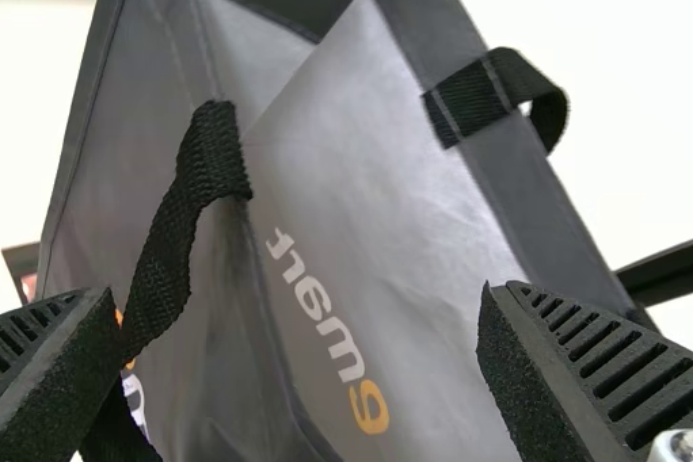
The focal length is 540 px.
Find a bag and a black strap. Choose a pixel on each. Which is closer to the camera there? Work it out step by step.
Bag: pixel (365, 109), depth ~ 23.5 cm
Black strap: pixel (479, 95), depth ~ 21.0 cm
Comparison: 21.0 < 23.5
Closer: black strap
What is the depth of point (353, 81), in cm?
23.4
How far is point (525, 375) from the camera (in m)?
0.090
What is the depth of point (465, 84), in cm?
21.2
